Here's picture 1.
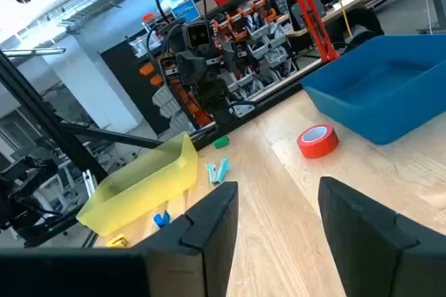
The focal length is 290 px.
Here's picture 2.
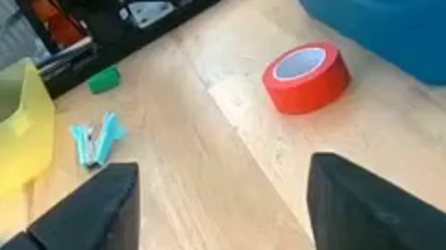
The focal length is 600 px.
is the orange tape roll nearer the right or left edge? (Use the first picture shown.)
Right
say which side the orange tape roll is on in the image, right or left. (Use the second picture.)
Right
